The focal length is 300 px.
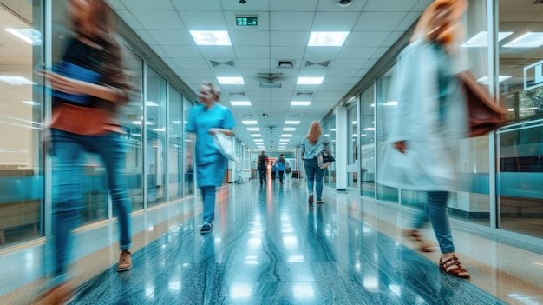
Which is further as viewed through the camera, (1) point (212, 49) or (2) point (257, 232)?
(1) point (212, 49)

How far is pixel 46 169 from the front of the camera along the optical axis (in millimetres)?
2906

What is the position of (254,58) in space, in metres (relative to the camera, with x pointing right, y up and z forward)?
(-0.34, 1.86, 5.93)

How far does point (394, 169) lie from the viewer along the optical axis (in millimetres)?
1729

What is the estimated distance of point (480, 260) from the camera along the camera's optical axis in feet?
6.61

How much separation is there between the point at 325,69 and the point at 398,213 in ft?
11.6

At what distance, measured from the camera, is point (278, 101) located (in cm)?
956

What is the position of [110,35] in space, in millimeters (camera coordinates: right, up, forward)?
(-783, 570, 1452)

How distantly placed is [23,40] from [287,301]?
3.45m

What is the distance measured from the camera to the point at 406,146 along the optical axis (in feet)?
5.35

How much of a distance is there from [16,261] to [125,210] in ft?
3.66

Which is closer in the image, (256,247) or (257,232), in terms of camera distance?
(256,247)

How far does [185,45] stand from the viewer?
533cm

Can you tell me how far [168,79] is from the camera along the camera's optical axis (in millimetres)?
6723

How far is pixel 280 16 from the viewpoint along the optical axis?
14.3 feet

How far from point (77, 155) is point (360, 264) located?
1.69 metres

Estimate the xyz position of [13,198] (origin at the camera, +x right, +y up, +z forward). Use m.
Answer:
(-2.32, -0.41, 2.68)

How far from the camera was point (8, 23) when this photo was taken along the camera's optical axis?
2.90 metres

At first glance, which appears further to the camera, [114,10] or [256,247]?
[114,10]

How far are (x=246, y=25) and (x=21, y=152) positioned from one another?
10.7 ft

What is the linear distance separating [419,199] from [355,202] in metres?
1.64

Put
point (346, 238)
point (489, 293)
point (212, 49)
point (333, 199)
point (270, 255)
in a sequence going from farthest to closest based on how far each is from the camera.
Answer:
point (333, 199) → point (212, 49) → point (346, 238) → point (270, 255) → point (489, 293)

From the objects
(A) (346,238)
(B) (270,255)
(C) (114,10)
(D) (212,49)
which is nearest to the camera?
(B) (270,255)
